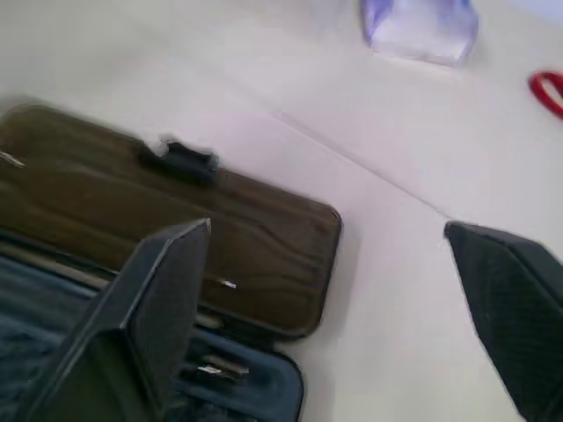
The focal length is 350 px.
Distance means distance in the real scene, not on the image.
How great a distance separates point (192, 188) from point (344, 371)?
13.1 centimetres

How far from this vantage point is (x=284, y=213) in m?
0.211

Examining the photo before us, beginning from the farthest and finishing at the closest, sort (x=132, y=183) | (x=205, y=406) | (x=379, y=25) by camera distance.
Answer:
(x=379, y=25)
(x=132, y=183)
(x=205, y=406)

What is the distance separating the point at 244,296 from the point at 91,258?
0.262ft

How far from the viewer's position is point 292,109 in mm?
278

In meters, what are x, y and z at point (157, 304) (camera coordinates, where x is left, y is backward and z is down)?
(0.022, -0.065, 0.018)

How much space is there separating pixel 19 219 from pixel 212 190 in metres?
0.102

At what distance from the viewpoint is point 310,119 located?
0.275 m

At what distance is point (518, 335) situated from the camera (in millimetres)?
68

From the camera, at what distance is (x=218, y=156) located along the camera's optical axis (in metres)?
0.232

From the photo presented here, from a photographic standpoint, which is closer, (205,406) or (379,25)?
(205,406)

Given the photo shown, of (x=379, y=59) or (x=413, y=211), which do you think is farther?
(x=379, y=59)

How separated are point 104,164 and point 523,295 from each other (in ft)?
0.693

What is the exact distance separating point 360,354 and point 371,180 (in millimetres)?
124

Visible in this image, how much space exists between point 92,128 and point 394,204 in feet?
0.672

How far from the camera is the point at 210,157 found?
0.221 meters

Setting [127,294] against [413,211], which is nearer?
[127,294]

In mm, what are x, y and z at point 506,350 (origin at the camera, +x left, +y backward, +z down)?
(-48, -73, 30)

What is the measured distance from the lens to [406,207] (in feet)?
0.781

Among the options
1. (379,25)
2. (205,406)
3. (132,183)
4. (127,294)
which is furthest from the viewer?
(379,25)

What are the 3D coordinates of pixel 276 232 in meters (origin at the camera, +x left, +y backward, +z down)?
(0.000, -0.202, 0.013)

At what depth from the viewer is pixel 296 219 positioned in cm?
21.1

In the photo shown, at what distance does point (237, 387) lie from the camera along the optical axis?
0.503 ft
